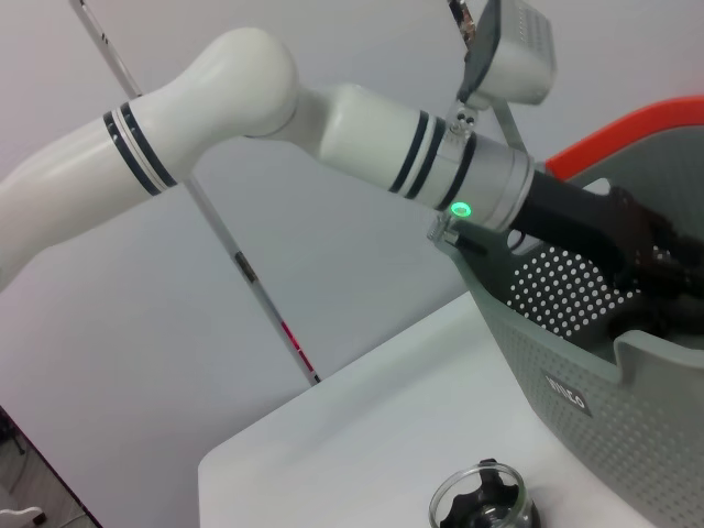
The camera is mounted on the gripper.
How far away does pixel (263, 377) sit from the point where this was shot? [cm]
Around 90.8 cm
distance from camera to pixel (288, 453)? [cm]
Around 77.7 cm
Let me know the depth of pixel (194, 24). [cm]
Around 75.6 cm
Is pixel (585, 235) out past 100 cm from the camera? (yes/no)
No
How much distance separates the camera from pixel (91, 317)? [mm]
Around 838 mm
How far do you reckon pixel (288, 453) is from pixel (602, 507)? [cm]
Around 39.1 cm
